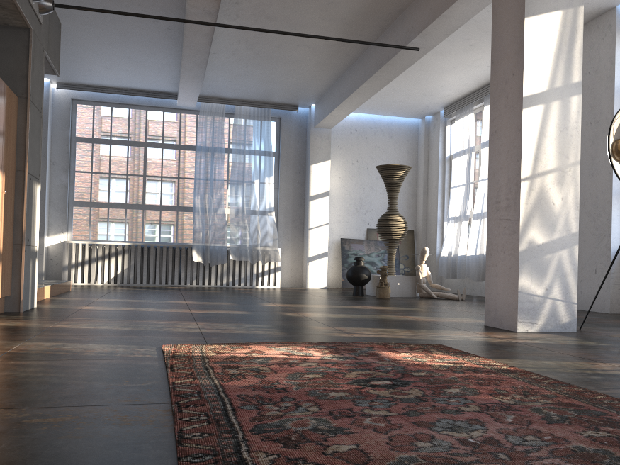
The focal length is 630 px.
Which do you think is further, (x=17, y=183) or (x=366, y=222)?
(x=366, y=222)

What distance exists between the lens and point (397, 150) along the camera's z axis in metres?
14.6

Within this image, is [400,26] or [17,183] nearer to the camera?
[17,183]

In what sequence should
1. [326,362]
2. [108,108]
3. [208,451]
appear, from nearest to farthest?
[208,451], [326,362], [108,108]

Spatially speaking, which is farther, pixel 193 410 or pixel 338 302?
pixel 338 302

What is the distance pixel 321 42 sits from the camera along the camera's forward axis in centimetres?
986

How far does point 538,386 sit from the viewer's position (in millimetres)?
2763

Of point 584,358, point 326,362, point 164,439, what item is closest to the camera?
point 164,439

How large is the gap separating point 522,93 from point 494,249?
1.39m

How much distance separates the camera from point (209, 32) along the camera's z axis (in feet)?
27.2

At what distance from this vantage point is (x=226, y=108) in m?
13.7

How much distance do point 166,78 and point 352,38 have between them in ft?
13.8

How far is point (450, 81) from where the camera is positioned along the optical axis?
38.0ft

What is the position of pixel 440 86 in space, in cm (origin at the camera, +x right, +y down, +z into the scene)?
(247, -277, 1190)

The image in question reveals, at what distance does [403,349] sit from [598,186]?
5.56 m

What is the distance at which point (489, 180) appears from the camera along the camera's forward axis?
19.1ft

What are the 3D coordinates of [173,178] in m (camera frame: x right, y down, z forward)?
(-2.86, -1.12, 13.39)

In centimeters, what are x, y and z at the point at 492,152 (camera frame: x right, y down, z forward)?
(170, -75, 581)

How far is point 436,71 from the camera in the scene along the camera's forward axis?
1101cm

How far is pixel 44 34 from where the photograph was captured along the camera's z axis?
6.87m

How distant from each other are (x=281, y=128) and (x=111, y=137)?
3.55m

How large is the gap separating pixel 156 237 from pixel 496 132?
9.03m

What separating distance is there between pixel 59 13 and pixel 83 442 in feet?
28.5
